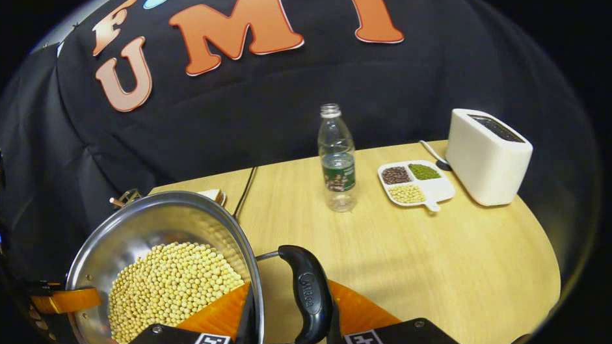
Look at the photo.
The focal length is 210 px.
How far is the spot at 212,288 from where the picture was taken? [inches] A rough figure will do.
6 in.
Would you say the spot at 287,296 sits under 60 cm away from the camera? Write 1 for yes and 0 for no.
1
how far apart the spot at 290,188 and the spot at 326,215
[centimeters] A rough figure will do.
14 cm.
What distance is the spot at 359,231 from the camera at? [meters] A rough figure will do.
0.36 m.
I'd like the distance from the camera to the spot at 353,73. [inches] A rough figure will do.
22 in.
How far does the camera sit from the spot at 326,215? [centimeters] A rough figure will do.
41 cm.
